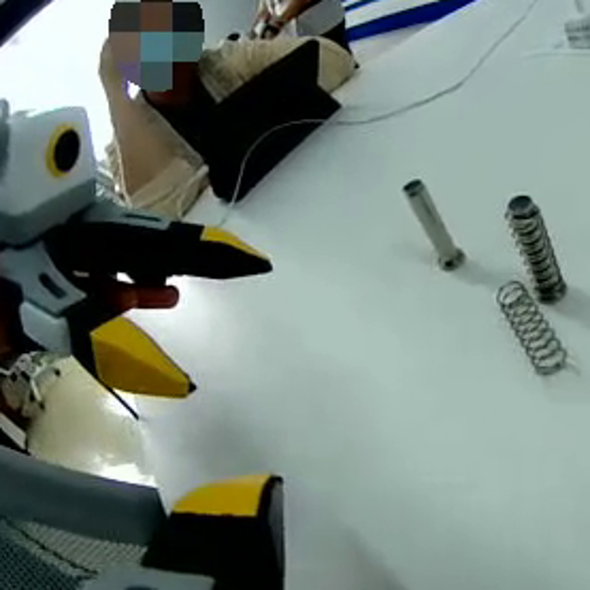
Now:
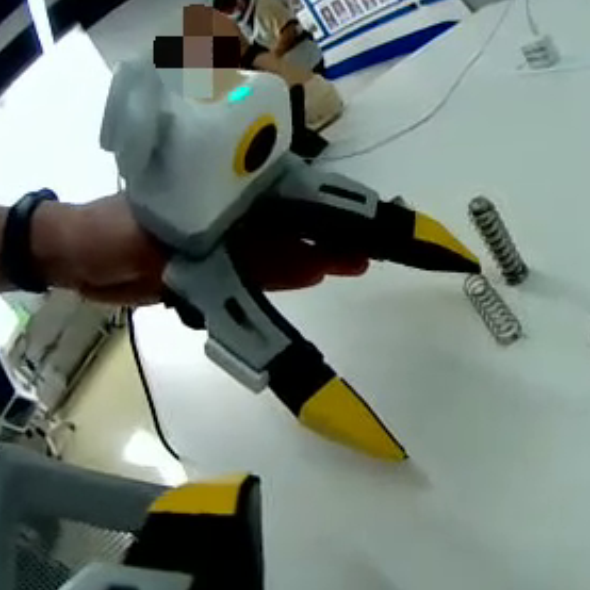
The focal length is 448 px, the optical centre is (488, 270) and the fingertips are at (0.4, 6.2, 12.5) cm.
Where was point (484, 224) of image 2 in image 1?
[524, 231]
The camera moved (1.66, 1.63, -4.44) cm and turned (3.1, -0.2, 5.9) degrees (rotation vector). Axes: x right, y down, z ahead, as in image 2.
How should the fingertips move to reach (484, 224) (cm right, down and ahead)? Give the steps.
Match in image 1: (524, 231)
Lens distortion: small
With the camera's turn undone = (524, 231) rotated by (-3.1, 0.2, -5.9) degrees = (523, 252)
Shift in x = 523 - 484 = 39 px
Pixels from centre = 523 - 488 = 35 px
Depth = (focal length * move right - pixels from centre * move ahead) / shift = (448 * 1.66 - 35 * (-4.44)) / 39 = (743.68 - (-155.4)) / 39 = 899.08 / 39 = 23.1 cm
Right of the camera = (x - centre x) * depth / focal length = (484 - 488) * 23.1 / 448 = -0.2 cm
Down from the camera = (y - centre y) * depth / focal length = (224 - 270) * 23.1 / 448 = -2.4 cm
From the fingertips = (right, down, depth) - fingertips = (-0.2, -2.4, 23.1) - (0.4, 6.2, 12.5) = (-0.6, -8.6, 10.6) cm
Is that point where the fingertips would close? no
